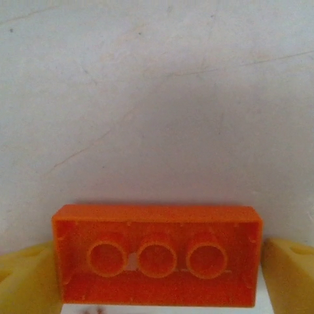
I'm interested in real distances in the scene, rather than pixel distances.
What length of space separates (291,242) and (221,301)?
1.17 inches

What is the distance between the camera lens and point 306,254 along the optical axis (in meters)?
0.08

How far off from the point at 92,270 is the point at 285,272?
63mm

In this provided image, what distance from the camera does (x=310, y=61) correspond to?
0.256 feet

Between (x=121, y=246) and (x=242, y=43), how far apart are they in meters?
0.07

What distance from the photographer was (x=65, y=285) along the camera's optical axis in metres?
0.09

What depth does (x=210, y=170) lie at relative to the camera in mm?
87

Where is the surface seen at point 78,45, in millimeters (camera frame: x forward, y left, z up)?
(80, 24, 35)

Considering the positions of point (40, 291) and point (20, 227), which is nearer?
point (40, 291)

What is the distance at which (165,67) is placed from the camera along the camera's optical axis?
81 millimetres

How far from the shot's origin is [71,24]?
7.9 cm

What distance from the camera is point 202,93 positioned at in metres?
0.08

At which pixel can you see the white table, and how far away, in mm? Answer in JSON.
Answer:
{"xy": [161, 98], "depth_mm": 83}

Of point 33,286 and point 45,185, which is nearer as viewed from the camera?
point 33,286

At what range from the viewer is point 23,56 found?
3.23 inches

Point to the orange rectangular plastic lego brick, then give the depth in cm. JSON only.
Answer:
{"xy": [155, 226], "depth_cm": 8.3}

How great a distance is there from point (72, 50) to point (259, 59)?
0.193ft

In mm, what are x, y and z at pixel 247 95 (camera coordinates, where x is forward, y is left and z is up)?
(81, -29, 19)
